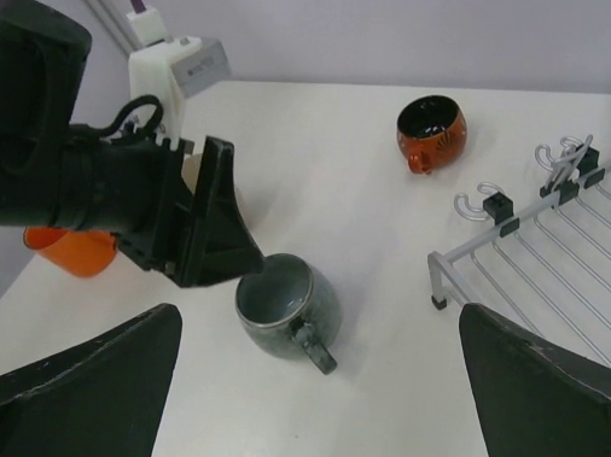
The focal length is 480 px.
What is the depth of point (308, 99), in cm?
73.8
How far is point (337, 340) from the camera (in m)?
0.492
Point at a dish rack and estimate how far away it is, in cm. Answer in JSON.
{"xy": [603, 268], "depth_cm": 44.4}
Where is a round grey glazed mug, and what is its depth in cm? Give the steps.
Pixel: (289, 310)
Endpoints: (236, 288), (340, 325)
Apparent size = sqrt((340 - 236)^2 + (325 - 288)^2) = 110 px
Actual size: about 11.1 cm
Distance from the camera = focal length * actual size / apparent size = 480 * 11.1 / 110 = 48.4 cm
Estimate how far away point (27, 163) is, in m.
0.242
